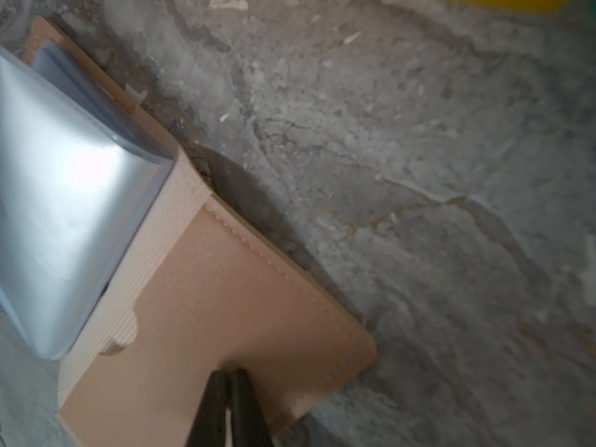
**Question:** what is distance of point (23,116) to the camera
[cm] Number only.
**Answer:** 7.6

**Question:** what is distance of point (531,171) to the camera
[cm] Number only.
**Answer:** 7.5

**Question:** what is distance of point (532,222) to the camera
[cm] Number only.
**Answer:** 7.6

